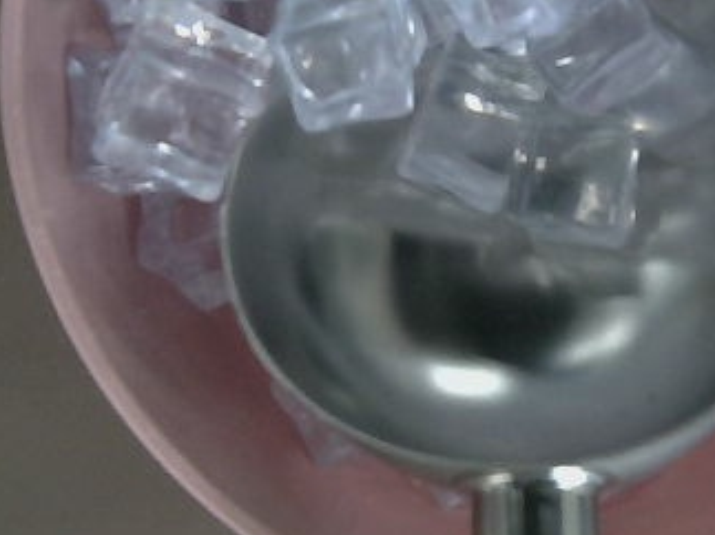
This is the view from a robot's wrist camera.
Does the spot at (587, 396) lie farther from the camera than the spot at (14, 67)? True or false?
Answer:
false
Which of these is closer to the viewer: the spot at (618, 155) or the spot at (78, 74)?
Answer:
the spot at (618, 155)
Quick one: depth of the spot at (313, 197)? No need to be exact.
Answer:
approx. 0.16 meters
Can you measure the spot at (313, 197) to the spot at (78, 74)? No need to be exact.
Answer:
approx. 0.05 meters
